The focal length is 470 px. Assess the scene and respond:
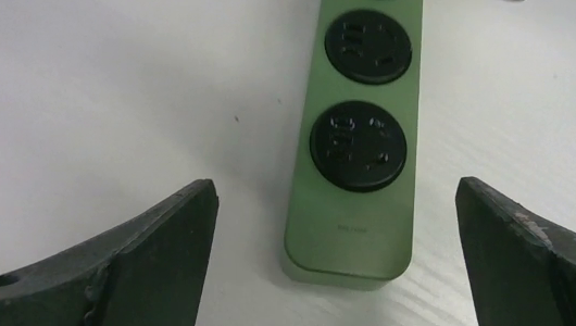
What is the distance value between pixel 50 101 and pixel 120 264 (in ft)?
0.46

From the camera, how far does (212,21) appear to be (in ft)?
0.73

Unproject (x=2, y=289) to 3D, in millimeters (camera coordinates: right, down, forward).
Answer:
(-42, 18, 76)

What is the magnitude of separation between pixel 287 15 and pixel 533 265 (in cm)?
17.5

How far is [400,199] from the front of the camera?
0.551ft

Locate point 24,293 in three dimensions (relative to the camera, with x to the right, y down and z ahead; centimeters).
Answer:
(-3.6, 1.8, 7.1)

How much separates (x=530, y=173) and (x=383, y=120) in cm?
8.4

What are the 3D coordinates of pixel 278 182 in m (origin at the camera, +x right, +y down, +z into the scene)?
(-0.003, 0.008, 0.198)

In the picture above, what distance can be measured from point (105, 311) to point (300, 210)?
0.289ft

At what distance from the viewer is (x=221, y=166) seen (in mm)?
199

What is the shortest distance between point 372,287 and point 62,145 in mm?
135

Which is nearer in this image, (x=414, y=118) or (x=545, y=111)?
(x=414, y=118)

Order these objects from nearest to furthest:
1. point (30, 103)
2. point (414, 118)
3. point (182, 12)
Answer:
point (414, 118), point (30, 103), point (182, 12)

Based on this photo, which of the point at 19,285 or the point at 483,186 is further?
the point at 483,186

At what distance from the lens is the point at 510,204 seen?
0.11m

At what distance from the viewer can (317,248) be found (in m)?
0.16

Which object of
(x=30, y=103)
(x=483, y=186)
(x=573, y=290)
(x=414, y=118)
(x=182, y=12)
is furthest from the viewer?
(x=182, y=12)

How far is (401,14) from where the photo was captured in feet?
0.65

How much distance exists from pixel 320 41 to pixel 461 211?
9.2 centimetres

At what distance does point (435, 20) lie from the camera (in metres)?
0.23

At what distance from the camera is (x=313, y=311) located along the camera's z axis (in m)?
0.18

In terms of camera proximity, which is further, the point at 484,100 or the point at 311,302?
the point at 484,100

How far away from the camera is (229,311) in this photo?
0.592ft
